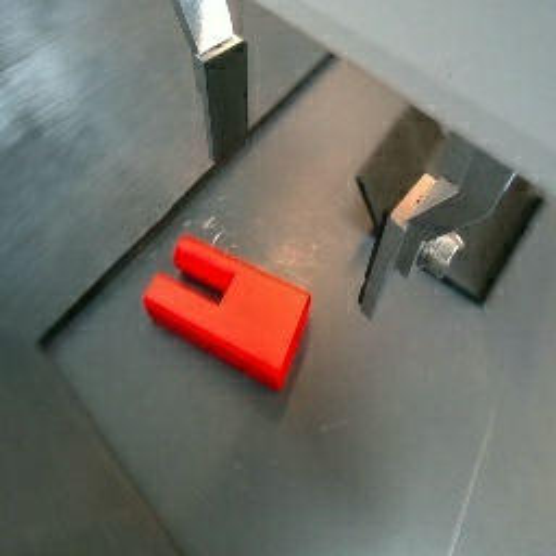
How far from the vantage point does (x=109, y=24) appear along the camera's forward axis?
0.861 feet

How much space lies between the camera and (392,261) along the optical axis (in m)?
0.110

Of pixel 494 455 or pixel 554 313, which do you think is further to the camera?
pixel 554 313

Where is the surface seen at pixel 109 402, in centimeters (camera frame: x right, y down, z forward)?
(-10.2, 5.8, 21.2)

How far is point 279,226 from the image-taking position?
27.7cm

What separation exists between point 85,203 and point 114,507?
159 mm

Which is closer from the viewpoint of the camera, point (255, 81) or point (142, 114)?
point (142, 114)

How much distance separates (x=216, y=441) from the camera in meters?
0.198

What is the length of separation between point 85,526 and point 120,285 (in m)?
0.134

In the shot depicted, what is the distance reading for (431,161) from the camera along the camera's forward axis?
29.6 centimetres

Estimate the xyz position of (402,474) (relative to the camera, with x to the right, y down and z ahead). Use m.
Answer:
(0.072, 0.080, 0.186)

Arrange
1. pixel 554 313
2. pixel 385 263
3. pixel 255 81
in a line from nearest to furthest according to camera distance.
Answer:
pixel 385 263 < pixel 554 313 < pixel 255 81

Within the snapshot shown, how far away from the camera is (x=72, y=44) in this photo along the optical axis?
0.247 metres

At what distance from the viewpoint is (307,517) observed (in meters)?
0.178

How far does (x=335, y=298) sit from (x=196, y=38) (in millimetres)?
154

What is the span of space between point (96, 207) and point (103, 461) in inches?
5.36

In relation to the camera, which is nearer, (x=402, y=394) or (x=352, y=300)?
(x=402, y=394)

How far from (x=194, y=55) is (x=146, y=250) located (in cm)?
15.5

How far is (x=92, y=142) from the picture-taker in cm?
24.9

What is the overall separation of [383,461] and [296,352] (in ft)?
0.230

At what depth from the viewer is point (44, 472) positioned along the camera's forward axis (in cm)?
16.1

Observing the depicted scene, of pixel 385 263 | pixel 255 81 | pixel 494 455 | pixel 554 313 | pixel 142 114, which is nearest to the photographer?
pixel 385 263

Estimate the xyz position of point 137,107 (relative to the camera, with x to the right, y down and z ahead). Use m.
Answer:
(-0.106, -0.103, 0.269)
